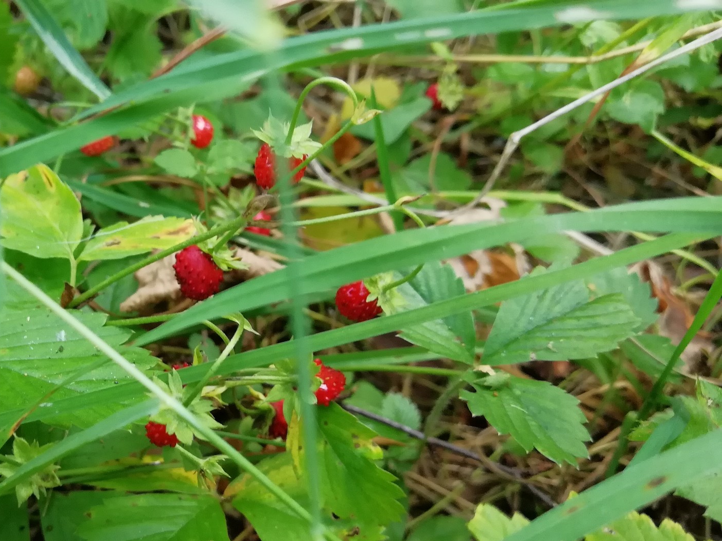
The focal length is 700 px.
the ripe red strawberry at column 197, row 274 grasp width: 10 mm
